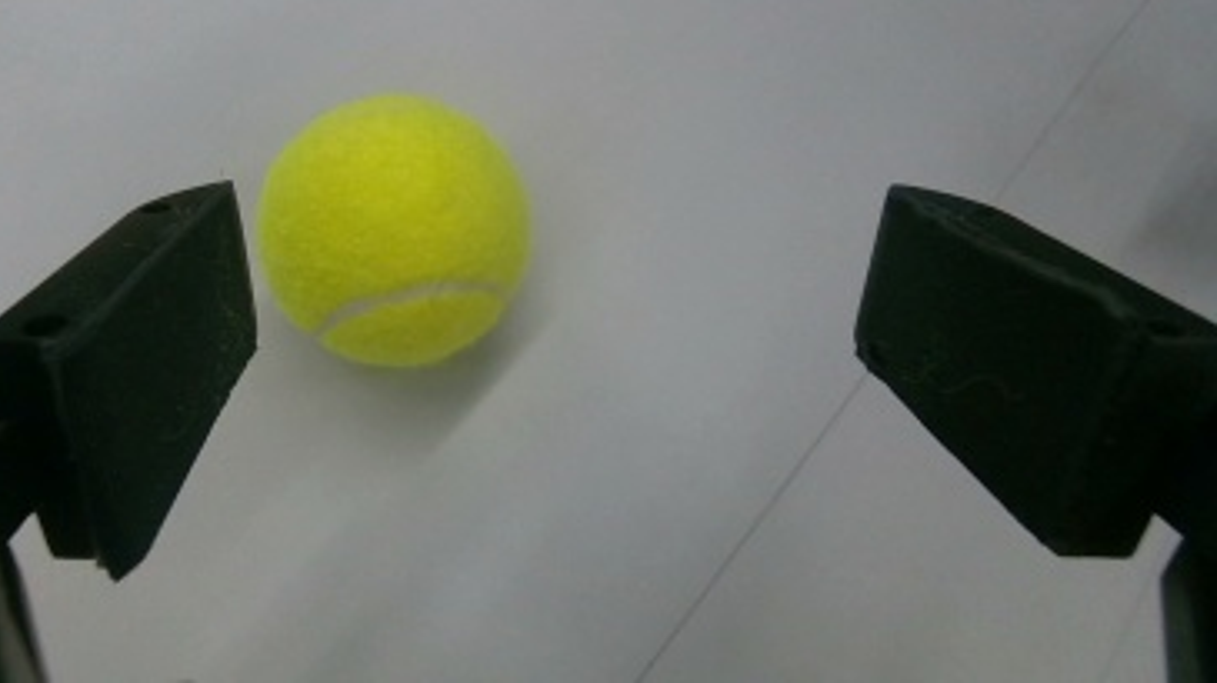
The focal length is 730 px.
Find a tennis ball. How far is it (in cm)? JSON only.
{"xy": [395, 231], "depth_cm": 15.1}
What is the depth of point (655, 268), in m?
0.222
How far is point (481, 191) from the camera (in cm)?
16.0
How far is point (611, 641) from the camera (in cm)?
18.0
